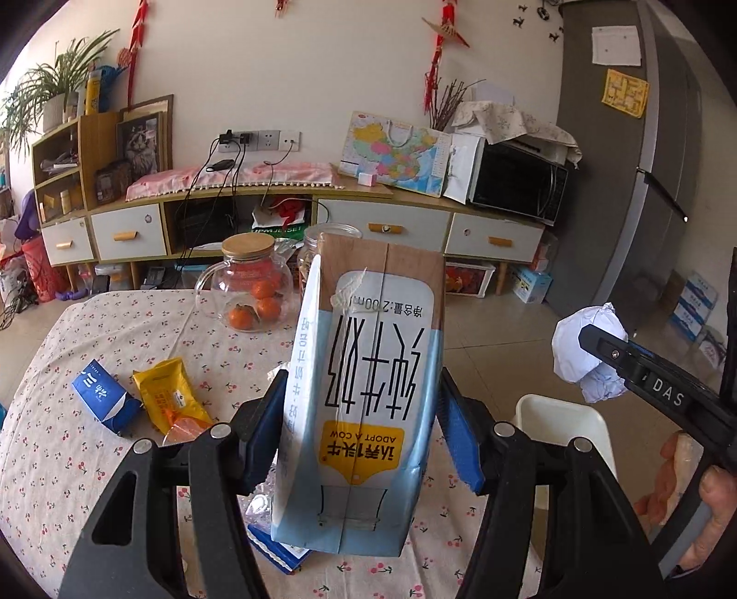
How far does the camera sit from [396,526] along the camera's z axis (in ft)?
0.25

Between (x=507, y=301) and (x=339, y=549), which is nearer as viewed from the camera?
(x=339, y=549)

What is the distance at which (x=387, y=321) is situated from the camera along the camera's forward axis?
0.303 ft

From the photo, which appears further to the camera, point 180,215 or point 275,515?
point 180,215

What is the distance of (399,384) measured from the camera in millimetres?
89

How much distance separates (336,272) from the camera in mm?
96

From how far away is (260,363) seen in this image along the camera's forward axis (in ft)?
1.20

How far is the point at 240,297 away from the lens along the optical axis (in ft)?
1.28

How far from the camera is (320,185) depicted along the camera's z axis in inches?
33.52

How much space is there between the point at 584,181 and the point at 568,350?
1257 millimetres

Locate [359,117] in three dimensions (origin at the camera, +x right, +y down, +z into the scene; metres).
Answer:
(-0.012, -0.738, 0.943)

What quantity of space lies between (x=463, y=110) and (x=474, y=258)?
59.8cm

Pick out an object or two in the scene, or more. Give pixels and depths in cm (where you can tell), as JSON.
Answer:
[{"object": "small blue box", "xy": [106, 399]}, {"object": "cherry-print table", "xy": [69, 460]}, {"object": "yellow packet", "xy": [170, 396], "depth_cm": 27.5}]

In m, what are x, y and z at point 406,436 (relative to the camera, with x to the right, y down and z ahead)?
(0.014, 0.043, 0.085)

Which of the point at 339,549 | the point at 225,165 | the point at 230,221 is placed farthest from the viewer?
the point at 230,221

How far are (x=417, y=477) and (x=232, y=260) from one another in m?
0.37

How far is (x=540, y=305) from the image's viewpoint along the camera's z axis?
4.021 ft

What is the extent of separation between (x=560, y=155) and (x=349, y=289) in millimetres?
1207
